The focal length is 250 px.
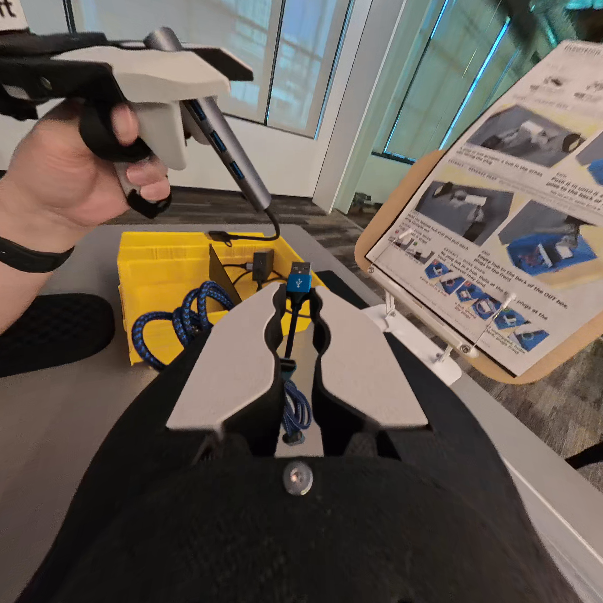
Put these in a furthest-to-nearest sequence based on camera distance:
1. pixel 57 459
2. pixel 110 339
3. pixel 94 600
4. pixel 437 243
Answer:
pixel 437 243 > pixel 110 339 > pixel 57 459 > pixel 94 600

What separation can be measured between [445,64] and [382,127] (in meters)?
1.221

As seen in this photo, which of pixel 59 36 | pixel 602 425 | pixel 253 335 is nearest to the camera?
pixel 253 335

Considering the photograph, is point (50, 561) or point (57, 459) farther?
point (57, 459)

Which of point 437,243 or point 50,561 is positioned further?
point 437,243

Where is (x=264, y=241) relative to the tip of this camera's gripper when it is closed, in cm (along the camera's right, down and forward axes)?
(-7.9, -12.3, 40.5)

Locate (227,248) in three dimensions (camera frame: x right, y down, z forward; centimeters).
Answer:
(-14.8, -10.7, 50.7)

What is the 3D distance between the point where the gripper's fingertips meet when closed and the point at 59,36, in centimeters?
21.7

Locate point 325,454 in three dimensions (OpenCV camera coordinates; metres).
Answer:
(0.031, 0.196, 0.324)

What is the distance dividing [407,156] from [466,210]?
15.994ft

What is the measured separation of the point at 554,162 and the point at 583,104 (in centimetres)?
9.4

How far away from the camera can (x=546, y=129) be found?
1.135 ft

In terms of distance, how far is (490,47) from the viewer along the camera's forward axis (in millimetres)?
3824

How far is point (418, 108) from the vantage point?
12.583 ft

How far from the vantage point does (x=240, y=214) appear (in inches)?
102.90

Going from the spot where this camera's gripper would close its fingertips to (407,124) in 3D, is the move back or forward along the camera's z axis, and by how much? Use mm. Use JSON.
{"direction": "forward", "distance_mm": 3758}

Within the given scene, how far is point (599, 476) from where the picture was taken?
1.314m

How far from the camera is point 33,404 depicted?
11.08 inches

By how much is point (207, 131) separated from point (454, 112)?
5.840 metres

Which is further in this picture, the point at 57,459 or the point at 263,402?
the point at 57,459

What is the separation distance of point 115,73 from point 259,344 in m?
0.157

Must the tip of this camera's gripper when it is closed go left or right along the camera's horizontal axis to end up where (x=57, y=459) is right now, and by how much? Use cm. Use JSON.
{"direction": "left", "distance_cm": 24.2}

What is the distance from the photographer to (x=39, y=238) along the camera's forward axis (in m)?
0.216

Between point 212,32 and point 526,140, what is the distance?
286.4cm

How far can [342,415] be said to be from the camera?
0.068 metres

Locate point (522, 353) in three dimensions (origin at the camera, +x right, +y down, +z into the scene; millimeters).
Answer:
(279, 66, 320)

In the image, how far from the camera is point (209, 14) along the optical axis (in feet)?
6.659
